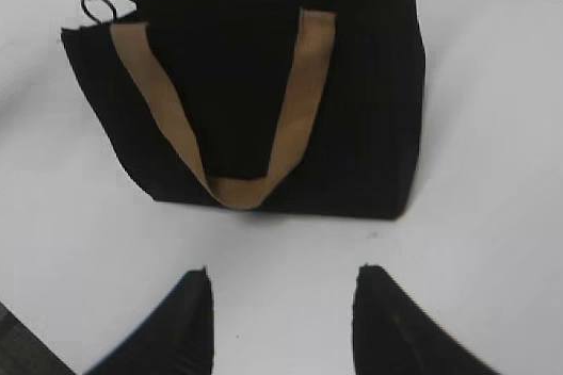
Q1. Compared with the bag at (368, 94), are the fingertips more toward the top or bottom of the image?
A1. Bottom

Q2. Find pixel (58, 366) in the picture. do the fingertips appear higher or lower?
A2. Higher

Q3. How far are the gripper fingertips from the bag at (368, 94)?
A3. About 25.4 cm

